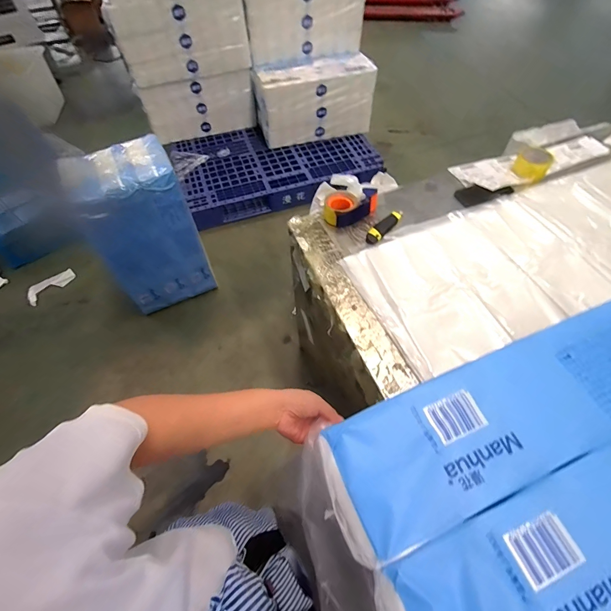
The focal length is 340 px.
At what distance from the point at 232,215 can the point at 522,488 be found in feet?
6.996

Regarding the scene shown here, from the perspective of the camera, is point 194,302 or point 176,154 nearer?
point 194,302

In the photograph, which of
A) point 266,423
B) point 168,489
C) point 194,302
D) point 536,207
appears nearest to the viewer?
point 266,423

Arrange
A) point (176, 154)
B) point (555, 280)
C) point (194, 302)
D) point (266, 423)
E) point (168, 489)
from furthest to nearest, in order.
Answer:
point (176, 154) → point (194, 302) → point (168, 489) → point (555, 280) → point (266, 423)

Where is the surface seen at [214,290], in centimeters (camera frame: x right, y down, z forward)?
(-50.6, -8.2, 187.7)

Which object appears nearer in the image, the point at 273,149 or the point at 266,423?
the point at 266,423

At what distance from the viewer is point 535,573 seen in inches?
11.55

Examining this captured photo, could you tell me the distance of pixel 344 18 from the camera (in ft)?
7.125

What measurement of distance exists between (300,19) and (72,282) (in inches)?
82.91

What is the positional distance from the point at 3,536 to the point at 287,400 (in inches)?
12.93

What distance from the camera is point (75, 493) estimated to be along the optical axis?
22.6 centimetres

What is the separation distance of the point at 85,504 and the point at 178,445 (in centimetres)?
18.0

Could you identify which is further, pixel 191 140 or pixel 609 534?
pixel 191 140

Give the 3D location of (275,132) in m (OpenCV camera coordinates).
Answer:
(-0.205, -1.188, 2.322)

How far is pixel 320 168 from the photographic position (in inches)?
89.45

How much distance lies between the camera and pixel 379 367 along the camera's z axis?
2.392ft

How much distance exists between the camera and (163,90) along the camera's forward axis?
2.178 m

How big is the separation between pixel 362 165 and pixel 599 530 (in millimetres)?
2265

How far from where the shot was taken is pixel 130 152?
1.315 m

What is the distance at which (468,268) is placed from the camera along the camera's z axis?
850mm

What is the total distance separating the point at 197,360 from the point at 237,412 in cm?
124.6

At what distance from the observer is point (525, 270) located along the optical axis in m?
0.841

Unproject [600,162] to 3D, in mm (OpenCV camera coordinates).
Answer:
(957, -465, 1099)
